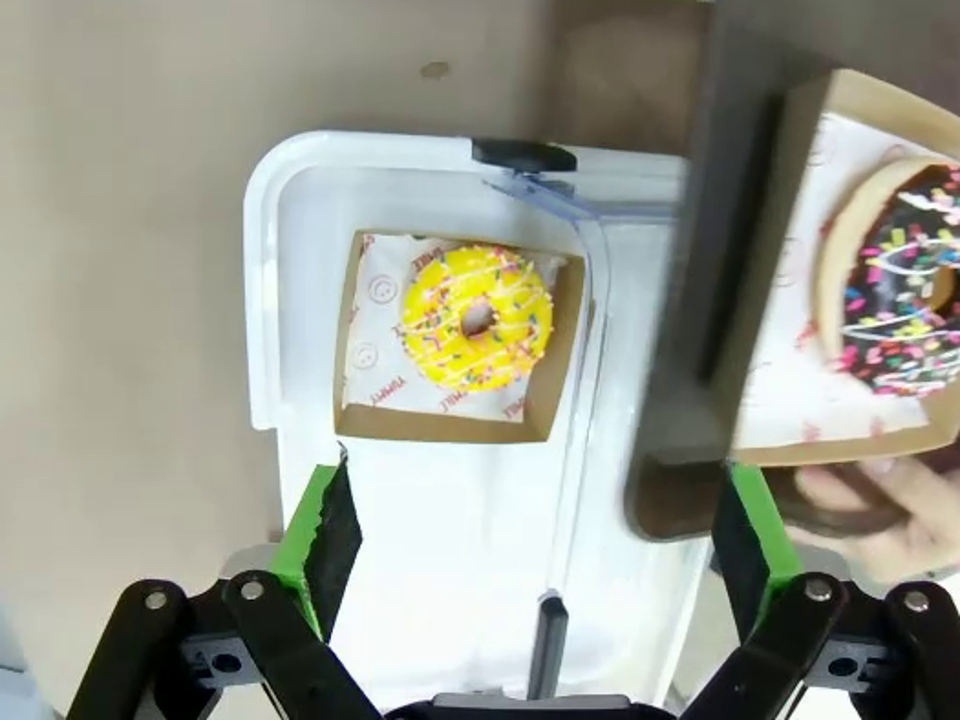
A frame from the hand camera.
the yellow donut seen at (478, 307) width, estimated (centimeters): 9.0
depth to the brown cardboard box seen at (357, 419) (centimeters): 40.3
